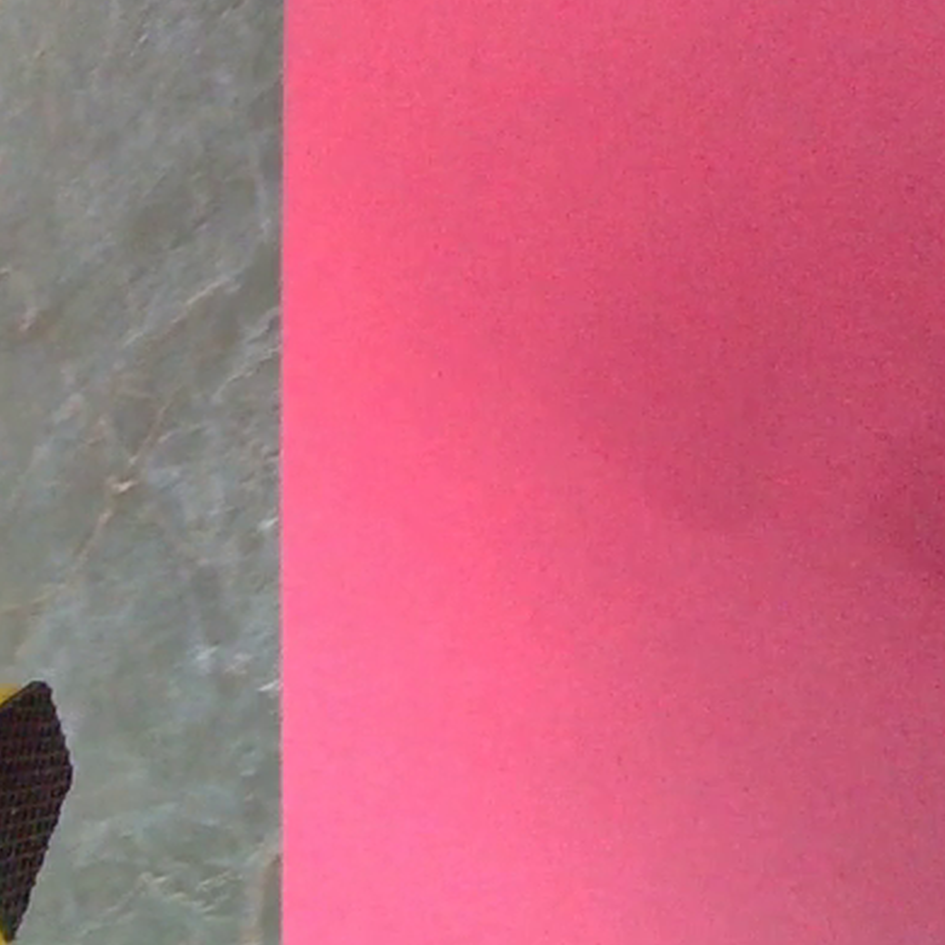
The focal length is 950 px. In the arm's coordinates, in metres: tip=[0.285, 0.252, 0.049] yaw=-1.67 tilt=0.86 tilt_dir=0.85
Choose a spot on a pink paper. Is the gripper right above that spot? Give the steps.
Pink paper: at (788, 187)
Spot straight below the gripper: (716, 662)
Gap right in the picture ≈ 0.010 m
Gap up in the picture ≈ 0.058 m
Picture right, in the arm's axes = (cos(yaw), sin(yaw)) = (cos(-1.67), sin(-1.67)) = (-0.099, -0.995)
Picture up, in the arm's axes = (-sin(yaw), cos(yaw)) = (0.995, -0.099)
Move = gap right × picture right + gap up × picture up = 0.010 × (-0.099, -0.995) + 0.058 × (0.995, -0.099) = (0.057, -0.016) m
New position = tip + move = (0.285, 0.252) + (0.057, -0.016) = (0.342, 0.236) m
Length of the move = √(0.057² + (-0.016)²) = 0.059 m
Lined up (within 0.02 m)? 0.059 ≥ 0.02, so no
